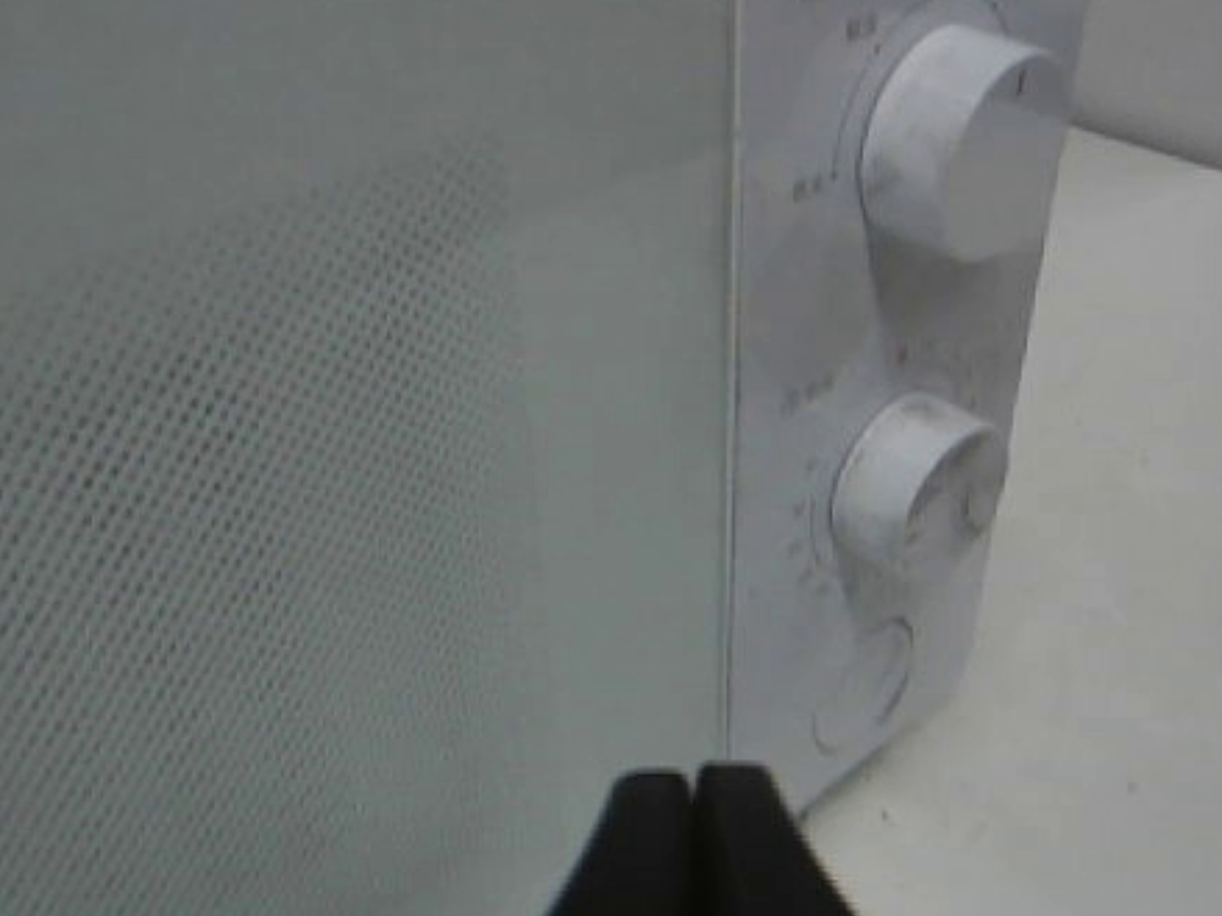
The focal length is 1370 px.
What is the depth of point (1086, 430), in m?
0.505
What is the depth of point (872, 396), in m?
0.284
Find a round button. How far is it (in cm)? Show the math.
Position in the image: (964, 143)
Edges: (937, 252), (991, 33)
Size in the image = √((991 - 937)² + (252 - 33)²) = 226 px
True size ≈ 3.9 cm
Depth = focal length × true size / size in the image = 1370 × 3.9 / 226 = 23.6 cm
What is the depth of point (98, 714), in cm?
17.6
